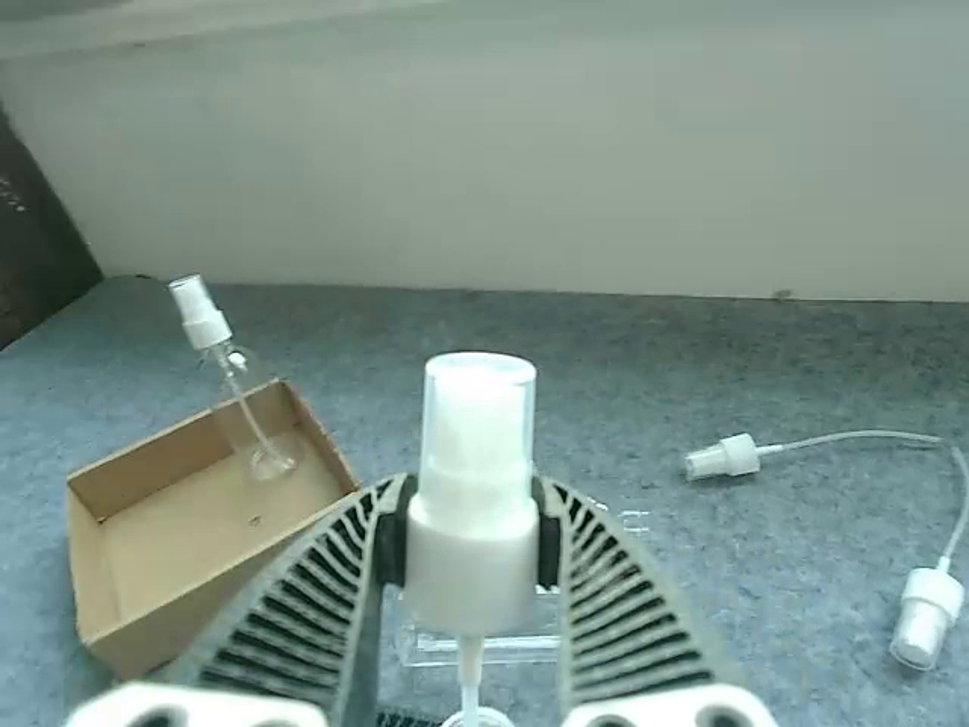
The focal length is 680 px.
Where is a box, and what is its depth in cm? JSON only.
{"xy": [112, 608], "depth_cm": 39.1}
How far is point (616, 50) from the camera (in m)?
0.457
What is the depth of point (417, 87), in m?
0.519
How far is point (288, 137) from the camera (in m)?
0.586
